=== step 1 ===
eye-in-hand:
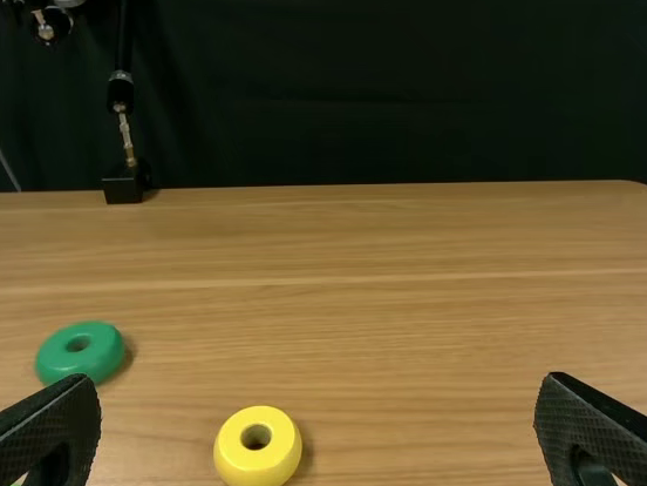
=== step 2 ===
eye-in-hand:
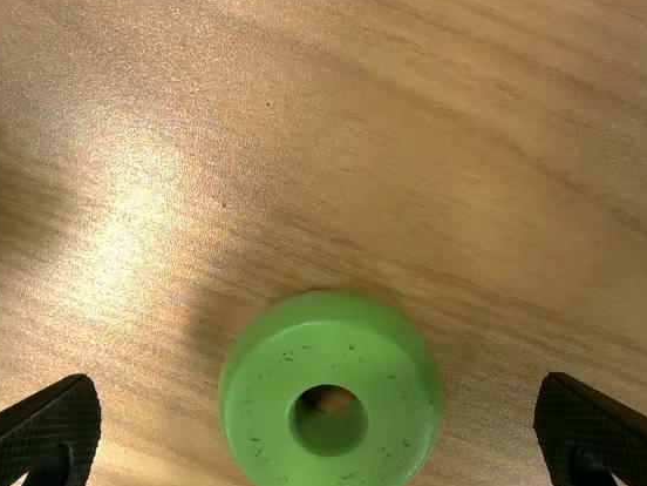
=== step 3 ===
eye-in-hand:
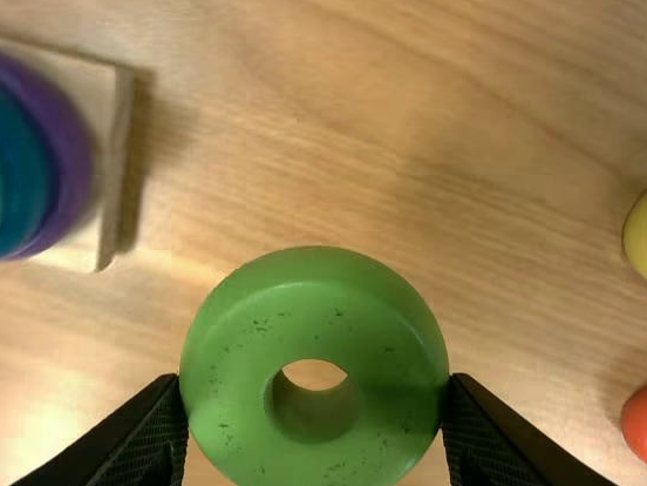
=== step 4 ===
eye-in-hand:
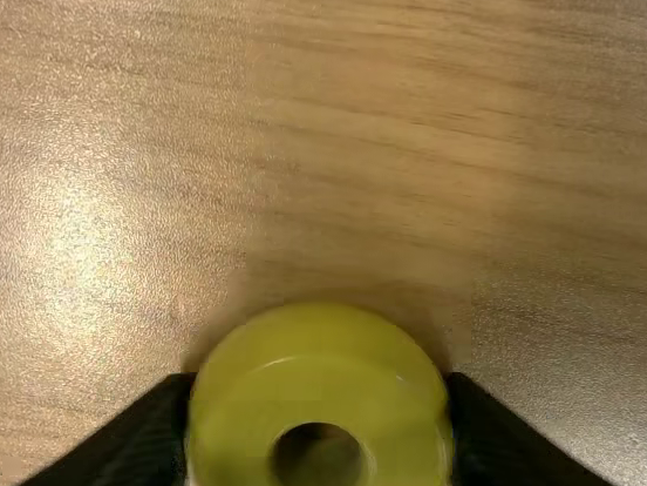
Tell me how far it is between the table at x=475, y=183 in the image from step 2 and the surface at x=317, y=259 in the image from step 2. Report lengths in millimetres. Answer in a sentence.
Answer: The real-world distance between the table at x=475, y=183 in the image from step 2 and the surface at x=317, y=259 in the image from step 2 is approximately 43 millimeters.
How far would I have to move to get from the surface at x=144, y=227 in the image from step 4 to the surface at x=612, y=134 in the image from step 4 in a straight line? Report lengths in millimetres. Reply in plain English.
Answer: Straight-line distance, the surface at x=144, y=227 in the image from step 4 to the surface at x=612, y=134 in the image from step 4: 90 millimeters.
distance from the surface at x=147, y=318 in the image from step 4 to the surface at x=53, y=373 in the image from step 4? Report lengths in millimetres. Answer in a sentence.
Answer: The estimated distance from the surface at x=53, y=373 in the image from step 4 to the surface at x=147, y=318 in the image from step 4 is 25 millimeters.
